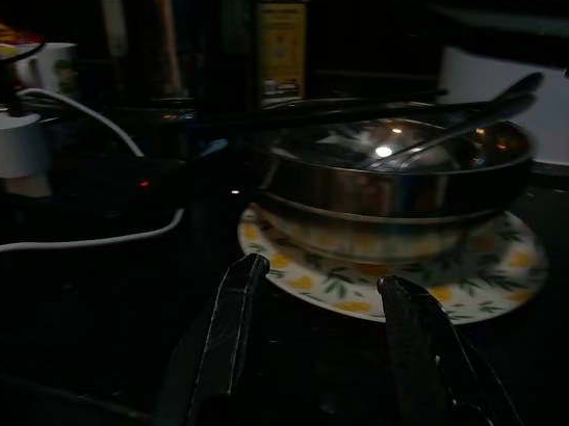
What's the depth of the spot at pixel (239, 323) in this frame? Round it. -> 8 centimetres
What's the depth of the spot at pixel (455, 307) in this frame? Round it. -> 20 centimetres
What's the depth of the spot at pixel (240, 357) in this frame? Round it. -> 7 centimetres
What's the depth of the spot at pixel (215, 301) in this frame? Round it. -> 8 centimetres
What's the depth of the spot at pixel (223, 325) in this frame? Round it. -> 8 centimetres
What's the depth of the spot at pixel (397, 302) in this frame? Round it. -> 10 centimetres
